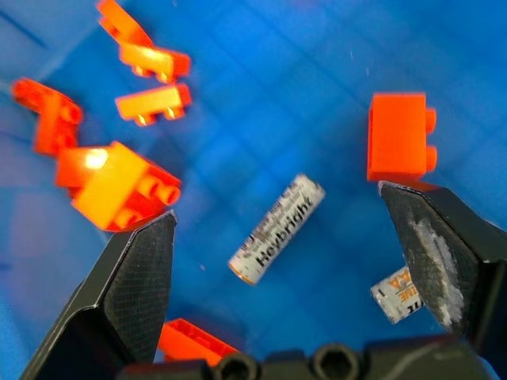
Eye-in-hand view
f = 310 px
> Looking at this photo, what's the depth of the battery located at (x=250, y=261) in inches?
5 inches.
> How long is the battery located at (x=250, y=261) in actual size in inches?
2 inches.
